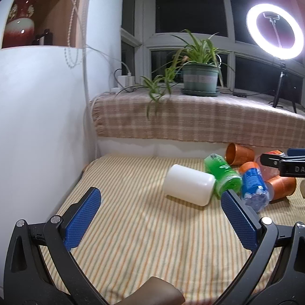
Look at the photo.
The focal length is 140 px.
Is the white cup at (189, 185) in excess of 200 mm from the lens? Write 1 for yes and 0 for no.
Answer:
1
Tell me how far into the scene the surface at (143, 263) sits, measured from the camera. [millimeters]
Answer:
~184 mm
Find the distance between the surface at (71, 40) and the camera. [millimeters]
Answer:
~291 mm
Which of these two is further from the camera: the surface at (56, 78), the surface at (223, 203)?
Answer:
The surface at (56, 78)
